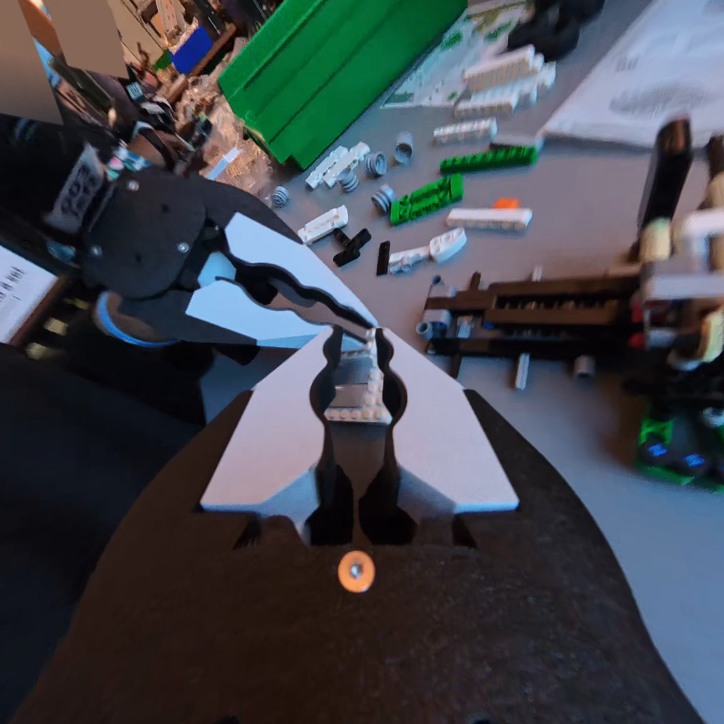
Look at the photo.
If I'm looking through this camera, how far away is point (93, 465)? Roughly is fine. Write numbers in words. twenty centimetres
Taking depth into account, what's the distance between point (272, 319) and point (444, 642)? Roughly is fine. Write numbers in words. fifteen centimetres
point (272, 319) further from lens than point (505, 164) no
What's the depth of point (444, 642) in this frame? Roughly is fine. Write numbers in words. four centimetres
Estimate how far from the lens point (143, 5) is. Roughly is fine. Write numbers in words. three hundred forty-seven centimetres
How far back from the lens is point (619, 427)? Roughly is fine. Write numbers in words. twelve centimetres
